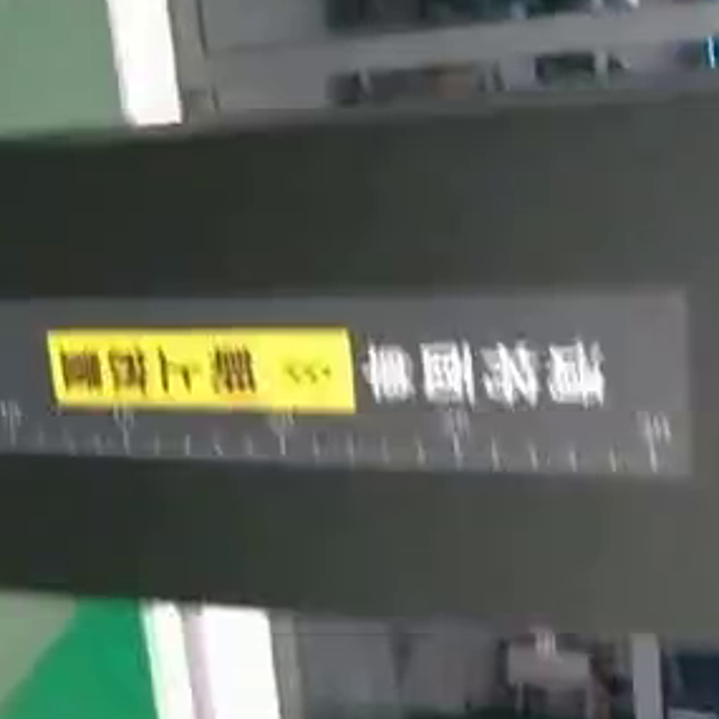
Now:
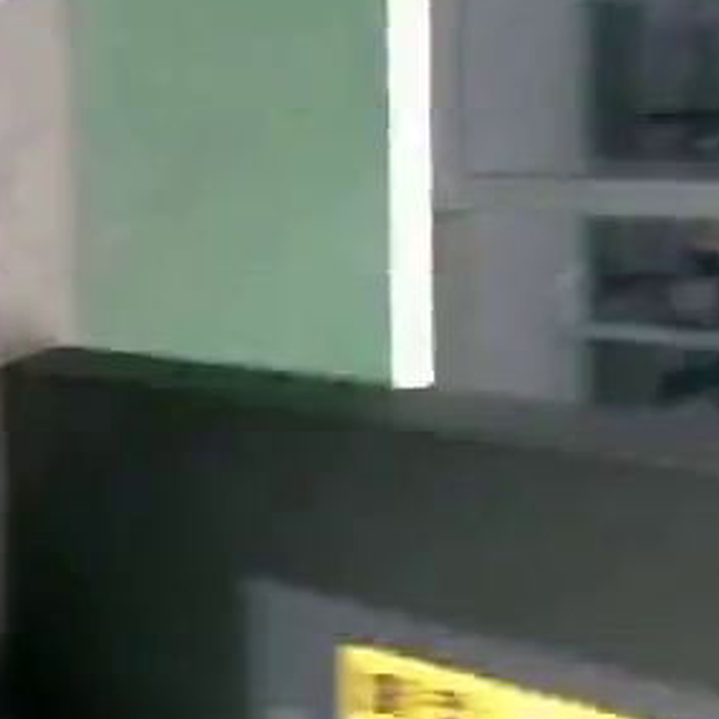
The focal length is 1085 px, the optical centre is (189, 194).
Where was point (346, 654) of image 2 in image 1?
[55, 344]
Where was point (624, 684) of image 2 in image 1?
[256, 306]
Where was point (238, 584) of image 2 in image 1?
out of view
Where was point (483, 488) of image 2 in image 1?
[133, 179]
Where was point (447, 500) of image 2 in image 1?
[109, 197]
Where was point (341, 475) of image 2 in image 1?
[25, 197]
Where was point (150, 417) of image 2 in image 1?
out of view
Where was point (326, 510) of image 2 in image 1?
[18, 229]
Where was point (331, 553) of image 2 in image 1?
[27, 264]
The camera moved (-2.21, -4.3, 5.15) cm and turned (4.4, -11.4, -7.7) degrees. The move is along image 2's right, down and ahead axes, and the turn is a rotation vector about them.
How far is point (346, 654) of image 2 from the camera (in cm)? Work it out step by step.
In image 1: (55, 344)
Lens distortion: small
With the camera's turn undone = (55, 344) rotated by (-4.4, 11.4, 7.7) degrees = (246, 424)
Parallax in y = 424 − 654 = -230 px
Pixels from centre = 424 − 194 = 230 px
Depth = (focal length × move down − pixels from centre × move ahead) ÷ parallax = (1085 × (-4.3) − 230 × 5.15) ÷ (-230) = (-4665.5 − 1184.5) ÷ (-230) = -5850 ÷ (-230) = 25.4 cm
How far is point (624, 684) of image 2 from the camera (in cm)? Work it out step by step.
In image 1: (256, 306)
Lens distortion: small
With the camera's turn undone = (256, 306) rotated by (-4.4, 11.4, 7.7) degrees = (458, 419)
Parallax in y = 419 − 684 = -265 px
Pixels from centre = 419 − 194 = 225 px
Depth = (focal length × move down − pixels from centre × move ahead) ÷ parallax = (1085 × (-4.3) − 225 × 5.15) ÷ (-265) = (-4665.5 − 1158.75) ÷ (-265) = -5824.25 ÷ (-265) = 22.0 cm
